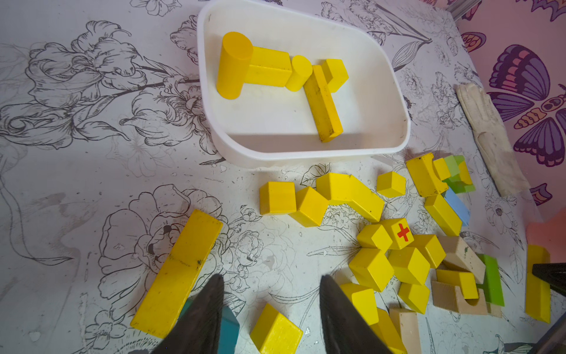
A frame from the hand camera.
Suppose the picture is spun 180°: on which side of the teal block seen at column 229, row 329 does the long thin bar land, left or right? Answer: Left
Would pushing the teal block seen at column 229, row 329 to the left, as seen from the camera, move it toward the long thin bar? Answer: No
If the photo were rotated 90 degrees clockwise, which would be further right: the yellow cube seen at column 275, row 332 or the long thin bar? Answer: The long thin bar
